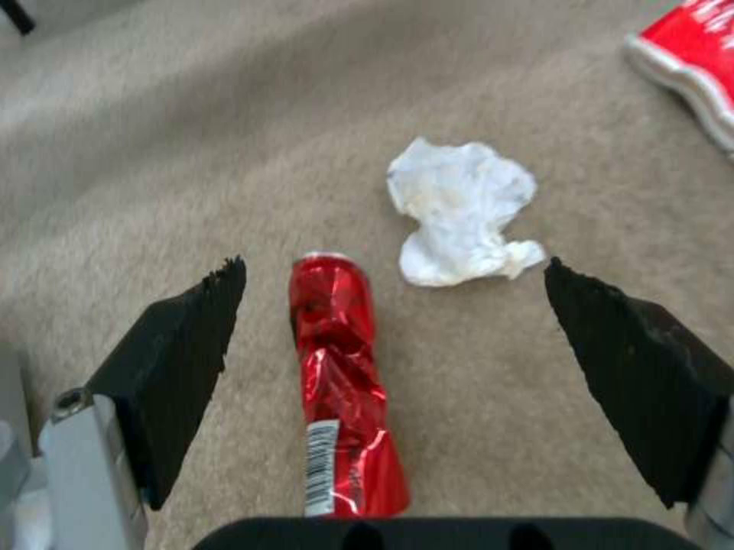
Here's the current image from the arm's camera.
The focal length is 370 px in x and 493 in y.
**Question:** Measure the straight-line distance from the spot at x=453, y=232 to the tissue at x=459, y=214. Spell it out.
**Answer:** one centimetre

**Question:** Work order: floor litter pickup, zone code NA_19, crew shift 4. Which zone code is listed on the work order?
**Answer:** The zone code listed is NA_19.

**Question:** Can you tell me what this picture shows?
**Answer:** A gripper with two dark fingers is held over a beige carpet, with a crushed red can, a crumpled white tissue and part of another red and white object in view.

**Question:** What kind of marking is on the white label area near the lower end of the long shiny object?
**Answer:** A barcode of black stripes

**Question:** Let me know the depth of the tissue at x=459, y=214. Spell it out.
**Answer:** twenty-four centimetres

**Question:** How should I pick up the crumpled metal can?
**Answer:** Grip it gently around its middle and watch out for sharp edges where the metal is creased.

